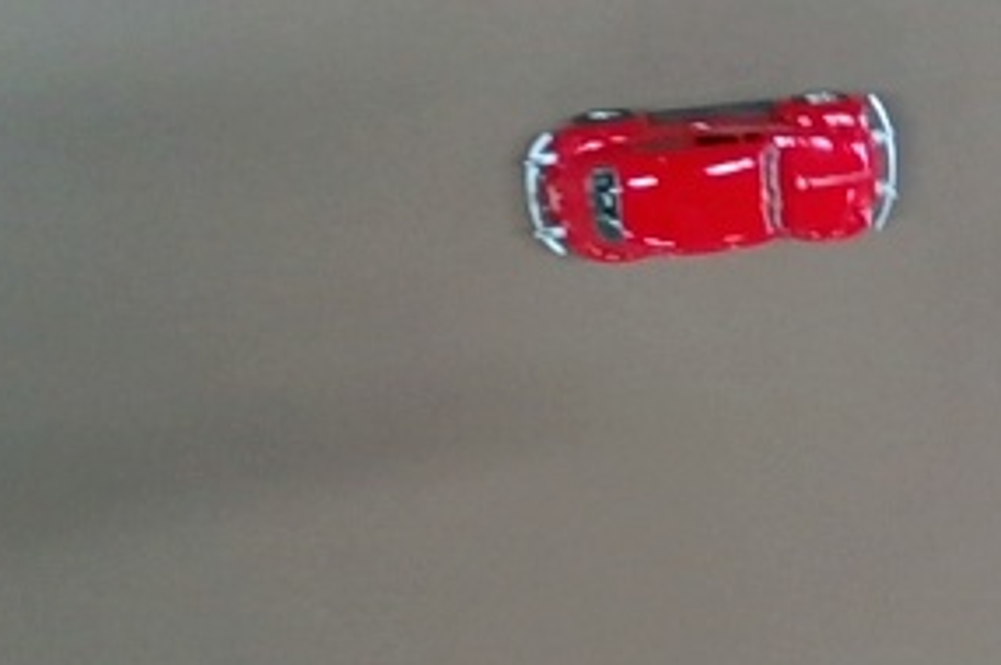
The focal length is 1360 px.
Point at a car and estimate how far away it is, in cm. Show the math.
Position in the image: (715, 176)
Endpoints: (525, 193), (895, 162)
Size in the image = √((895 - 525)² + (193 - 162)²) = 371 px
Real size ≈ 11.8 cm
Depth = focal length · real size / size in the image = 1360 · 11.8 / 371 = 43.3 cm
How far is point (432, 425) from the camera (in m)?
0.470
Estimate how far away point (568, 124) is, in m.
0.433
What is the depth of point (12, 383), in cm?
45.2
